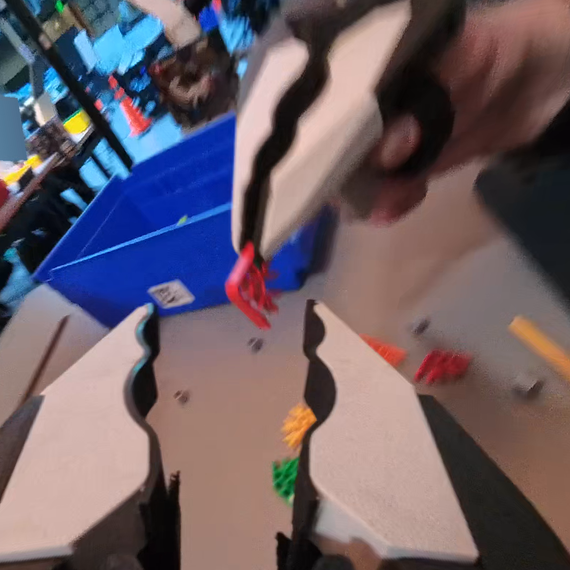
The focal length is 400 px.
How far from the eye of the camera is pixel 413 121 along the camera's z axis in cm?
17.5

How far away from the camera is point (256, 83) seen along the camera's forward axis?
19.9cm

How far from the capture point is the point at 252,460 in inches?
10.11

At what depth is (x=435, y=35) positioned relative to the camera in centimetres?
16.2

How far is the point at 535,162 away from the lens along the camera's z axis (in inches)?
13.38

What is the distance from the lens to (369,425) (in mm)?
82

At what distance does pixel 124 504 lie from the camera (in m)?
0.060

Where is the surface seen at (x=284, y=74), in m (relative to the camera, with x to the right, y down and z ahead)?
(-0.003, -0.085, 0.189)

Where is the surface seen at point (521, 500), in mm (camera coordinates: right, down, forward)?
(39, 38, 70)

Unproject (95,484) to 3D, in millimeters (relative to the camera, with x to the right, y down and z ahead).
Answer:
(-33, 35, 62)

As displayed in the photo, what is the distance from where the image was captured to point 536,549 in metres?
0.061

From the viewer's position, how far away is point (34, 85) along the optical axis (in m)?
2.878
